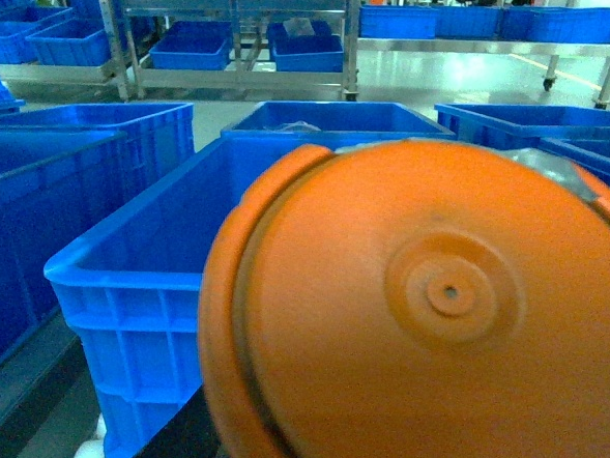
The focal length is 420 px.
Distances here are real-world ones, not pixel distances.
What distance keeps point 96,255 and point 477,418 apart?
0.237 meters

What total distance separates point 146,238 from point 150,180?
508 millimetres

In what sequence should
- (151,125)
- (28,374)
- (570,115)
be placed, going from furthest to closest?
(570,115), (151,125), (28,374)

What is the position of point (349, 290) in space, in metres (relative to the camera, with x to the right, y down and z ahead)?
(0.008, 0.011, 0.073)

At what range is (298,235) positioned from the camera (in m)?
0.078

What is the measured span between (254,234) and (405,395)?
0.127 feet

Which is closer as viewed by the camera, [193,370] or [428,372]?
[428,372]

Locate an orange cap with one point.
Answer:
(431, 305)

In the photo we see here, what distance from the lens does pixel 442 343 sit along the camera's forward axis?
0.223ft

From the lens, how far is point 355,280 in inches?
2.88

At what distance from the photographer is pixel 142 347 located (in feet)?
0.738

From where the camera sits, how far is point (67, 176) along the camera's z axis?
0.487 m

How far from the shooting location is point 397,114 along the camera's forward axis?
38.26 inches

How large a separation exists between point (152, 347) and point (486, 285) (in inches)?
7.78

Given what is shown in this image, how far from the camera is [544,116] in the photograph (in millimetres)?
1021

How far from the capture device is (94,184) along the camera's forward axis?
0.547m

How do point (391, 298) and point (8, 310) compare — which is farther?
point (8, 310)

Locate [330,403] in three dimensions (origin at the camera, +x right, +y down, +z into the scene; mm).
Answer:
(4, 28, 65)

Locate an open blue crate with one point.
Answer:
(132, 274)
